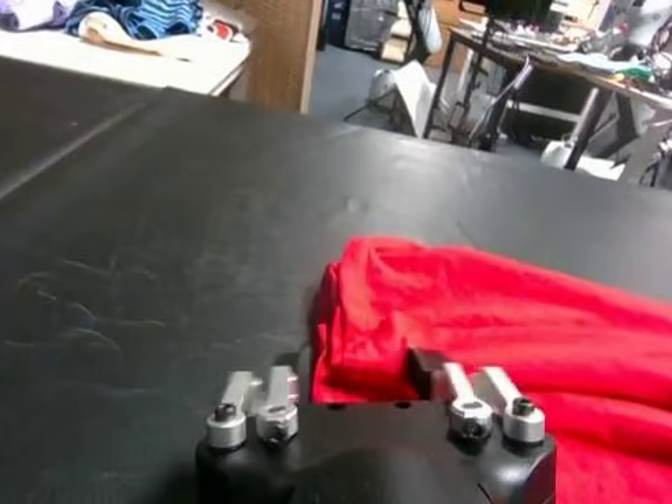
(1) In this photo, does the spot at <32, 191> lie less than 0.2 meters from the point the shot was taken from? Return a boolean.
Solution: False
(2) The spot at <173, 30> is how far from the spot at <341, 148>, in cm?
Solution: The actual distance between the spot at <341, 148> and the spot at <173, 30> is close to 43.2 centimeters.
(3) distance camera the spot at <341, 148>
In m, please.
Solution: The spot at <341, 148> sits 0.492 meters from the camera.
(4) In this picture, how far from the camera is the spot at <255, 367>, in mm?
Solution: From the lens, the spot at <255, 367> is about 219 millimeters away.
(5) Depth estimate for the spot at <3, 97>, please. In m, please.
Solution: From where the picture was taken, the spot at <3, 97> is about 0.435 meters away.
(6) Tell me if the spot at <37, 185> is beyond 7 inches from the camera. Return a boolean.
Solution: True
